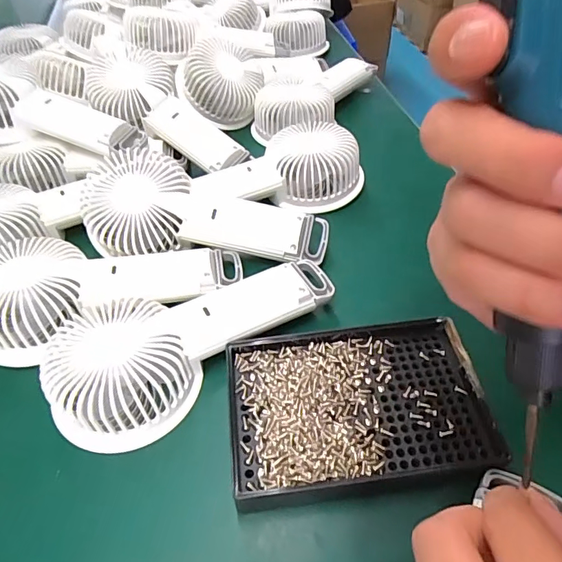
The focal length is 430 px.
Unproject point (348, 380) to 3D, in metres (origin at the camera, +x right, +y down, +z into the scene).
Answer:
(0.039, 0.058, 0.249)

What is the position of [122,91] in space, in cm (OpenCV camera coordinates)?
(-14.2, -17.0, 38.9)

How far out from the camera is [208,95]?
430 mm

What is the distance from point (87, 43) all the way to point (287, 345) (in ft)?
1.47

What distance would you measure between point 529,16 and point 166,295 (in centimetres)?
24.0

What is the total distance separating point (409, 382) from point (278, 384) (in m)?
0.08

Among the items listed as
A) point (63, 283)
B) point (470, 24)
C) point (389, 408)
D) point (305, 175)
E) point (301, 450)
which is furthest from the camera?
point (305, 175)

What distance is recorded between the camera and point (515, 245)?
0.418 feet

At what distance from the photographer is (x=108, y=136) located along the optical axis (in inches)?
14.35

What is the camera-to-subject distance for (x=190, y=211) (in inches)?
12.25

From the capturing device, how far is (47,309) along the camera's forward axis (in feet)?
0.89

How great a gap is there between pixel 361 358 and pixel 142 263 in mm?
163

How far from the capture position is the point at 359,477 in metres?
0.21

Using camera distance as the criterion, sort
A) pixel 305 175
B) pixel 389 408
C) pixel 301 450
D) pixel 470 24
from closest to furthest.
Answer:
1. pixel 470 24
2. pixel 301 450
3. pixel 389 408
4. pixel 305 175

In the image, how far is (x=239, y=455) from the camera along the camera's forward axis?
0.23 meters

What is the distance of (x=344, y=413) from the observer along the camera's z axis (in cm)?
23.6

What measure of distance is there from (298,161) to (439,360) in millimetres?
195

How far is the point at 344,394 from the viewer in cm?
24.3

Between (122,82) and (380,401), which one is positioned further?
(122,82)

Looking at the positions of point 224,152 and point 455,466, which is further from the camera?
point 224,152

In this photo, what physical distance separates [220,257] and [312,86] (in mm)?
232

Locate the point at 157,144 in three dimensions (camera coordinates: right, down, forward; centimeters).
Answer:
(-11.6, -12.9, 40.9)

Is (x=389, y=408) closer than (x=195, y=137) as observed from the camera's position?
Yes
